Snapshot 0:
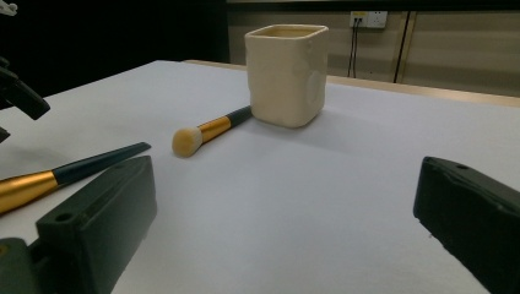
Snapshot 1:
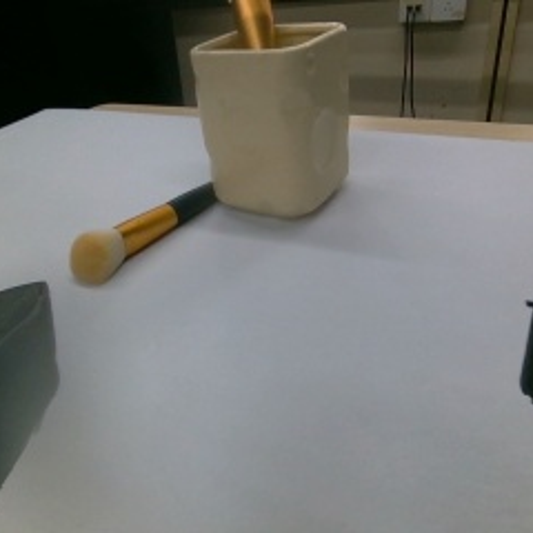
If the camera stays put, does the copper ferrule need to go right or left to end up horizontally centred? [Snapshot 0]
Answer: right
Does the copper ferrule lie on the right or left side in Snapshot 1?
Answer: left
